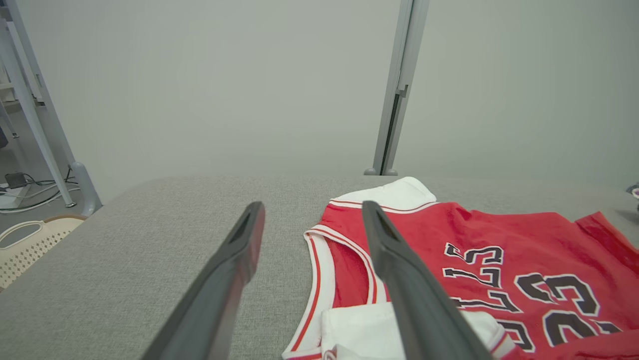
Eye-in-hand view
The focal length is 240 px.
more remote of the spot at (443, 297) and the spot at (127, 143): spot at (127, 143)
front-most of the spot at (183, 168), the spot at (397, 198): spot at (397, 198)
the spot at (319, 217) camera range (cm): 34.1
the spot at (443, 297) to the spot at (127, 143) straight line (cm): 94.2
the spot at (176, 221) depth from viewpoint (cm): 32.6
